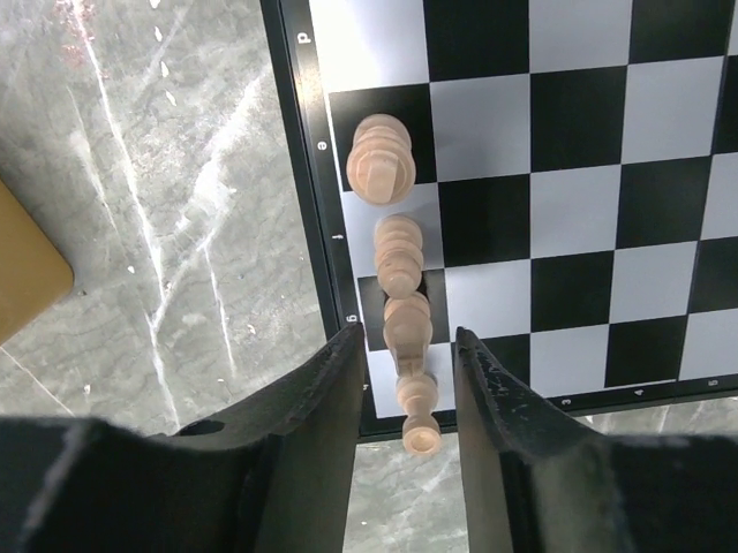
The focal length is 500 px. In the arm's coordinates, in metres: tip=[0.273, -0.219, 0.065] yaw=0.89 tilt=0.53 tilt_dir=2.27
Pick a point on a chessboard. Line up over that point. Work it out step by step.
Chessboard: at (661, 202)
Where the gripper would land: (407, 311)
Gap right in the image ≈ 0.092 m
Gap up in the image ≈ 0.033 m
Image right, in the arm's axes = (cos(yaw), sin(yaw)) = (cos(0.89), sin(0.89)) = (0.629, 0.777)
Image up, in the arm's axes = (-sin(yaw), cos(yaw)) = (-0.777, 0.629)
Move = gap right × image right + gap up × image up = 0.092 × (0.629, 0.777) + 0.033 × (-0.777, 0.629) = (0.032, 0.092) m
Target = tip + move = (0.273, -0.219) + (0.032, 0.092) = (0.305, -0.127) m
Distance to move = √(0.032² + 0.092²) = 0.097 m
Lined up to begin with (within 0.02 m)? 0.097 ≥ 0.02, so no
